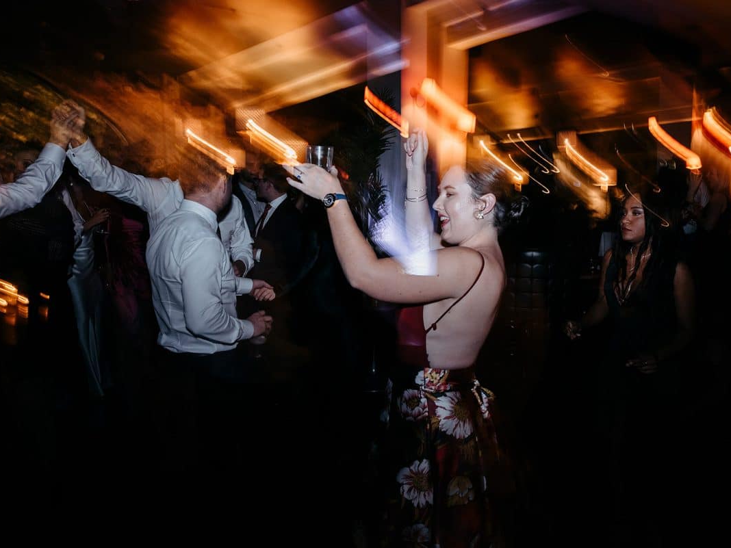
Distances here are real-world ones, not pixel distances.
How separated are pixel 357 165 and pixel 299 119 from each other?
0.42 m

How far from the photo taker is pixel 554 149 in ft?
20.9

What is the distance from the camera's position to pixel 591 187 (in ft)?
17.3

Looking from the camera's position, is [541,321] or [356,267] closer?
[356,267]

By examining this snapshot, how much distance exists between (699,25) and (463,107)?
1.62 meters

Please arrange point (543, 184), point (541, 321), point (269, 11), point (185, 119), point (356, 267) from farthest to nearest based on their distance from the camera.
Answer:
1. point (543, 184)
2. point (541, 321)
3. point (269, 11)
4. point (185, 119)
5. point (356, 267)

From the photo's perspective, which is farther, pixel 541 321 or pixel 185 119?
pixel 541 321

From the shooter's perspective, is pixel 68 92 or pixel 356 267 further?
pixel 68 92

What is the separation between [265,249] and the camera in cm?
275

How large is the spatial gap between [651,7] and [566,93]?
253 cm

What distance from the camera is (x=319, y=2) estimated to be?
3341mm

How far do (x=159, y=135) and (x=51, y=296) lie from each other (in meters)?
0.82

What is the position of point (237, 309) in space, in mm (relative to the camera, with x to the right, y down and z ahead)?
(-626, 173, 2573)

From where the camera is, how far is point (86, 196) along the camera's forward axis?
216cm

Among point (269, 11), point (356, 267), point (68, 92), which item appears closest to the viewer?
point (356, 267)

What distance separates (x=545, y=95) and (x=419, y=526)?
551 cm

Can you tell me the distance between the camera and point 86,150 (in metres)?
2.00

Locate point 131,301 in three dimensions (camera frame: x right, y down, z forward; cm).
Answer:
(-113, 13, 255)

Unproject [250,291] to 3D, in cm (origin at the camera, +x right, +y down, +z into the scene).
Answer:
(-54, 8, 247)

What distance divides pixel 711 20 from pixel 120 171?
367 cm

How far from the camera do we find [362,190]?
3.12m

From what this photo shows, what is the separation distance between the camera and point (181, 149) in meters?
2.28

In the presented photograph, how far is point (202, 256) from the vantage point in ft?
6.33
